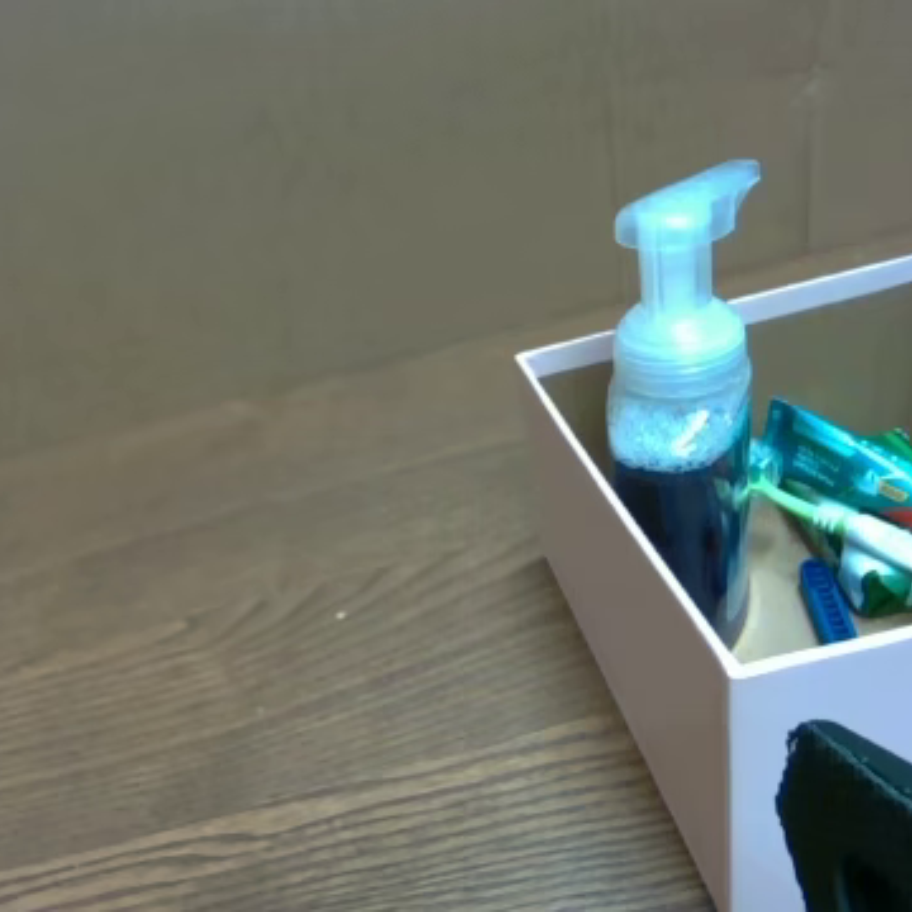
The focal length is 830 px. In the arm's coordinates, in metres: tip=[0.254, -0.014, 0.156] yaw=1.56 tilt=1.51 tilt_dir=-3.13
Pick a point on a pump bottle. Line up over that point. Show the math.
Pump bottle: pixel (682, 434)
Spot straight below the gripper: below the picture
Offset right in the picture ≈ 0.083 m
Offset up in the picture ≈ 0.167 m
Picture right, in the arm's axes = (cos(yaw), sin(yaw)) = (cos(1.56), sin(1.56)) = (0.011, 1.000)
Picture up, in the arm's axes = (-sin(yaw), cos(yaw)) = (-1.000, 0.011)
Move = offset right × picture right + offset up × picture up = 0.083 × (0.011, 1.000) + 0.167 × (-1.000, 0.011) = (-0.166, 0.085) m
New position = tip + move = (0.254, -0.014) + (-0.166, 0.085) = (0.088, 0.071) m
Distance to move = √((-0.166)² + 0.085²) = 0.186 m
Lined up to begin with (within 0.02 m)? 0.186 ≥ 0.02, so no
